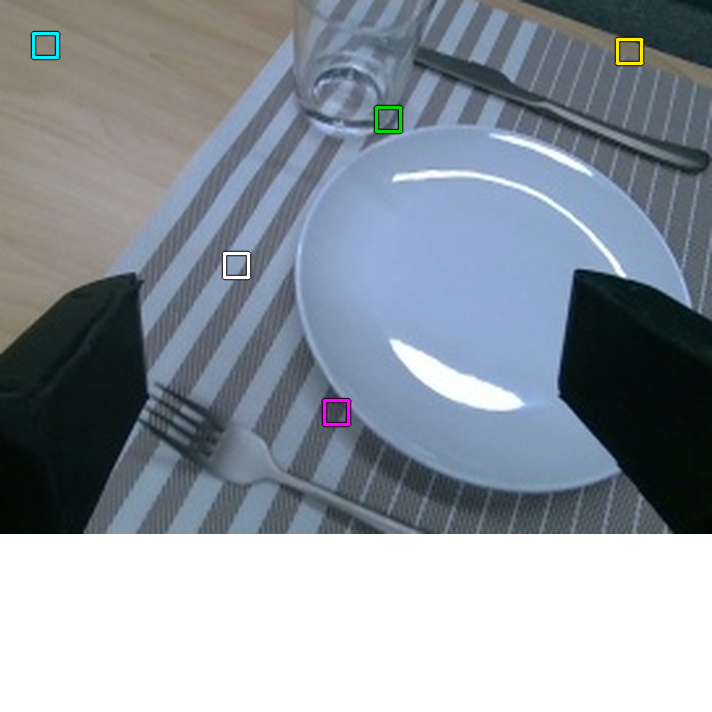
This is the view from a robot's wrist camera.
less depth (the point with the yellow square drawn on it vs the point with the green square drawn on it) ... point with the green square drawn on it
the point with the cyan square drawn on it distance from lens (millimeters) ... 351
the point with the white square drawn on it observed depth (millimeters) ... 297
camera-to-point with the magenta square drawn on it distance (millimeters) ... 269
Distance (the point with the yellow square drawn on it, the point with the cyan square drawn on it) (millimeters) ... 402
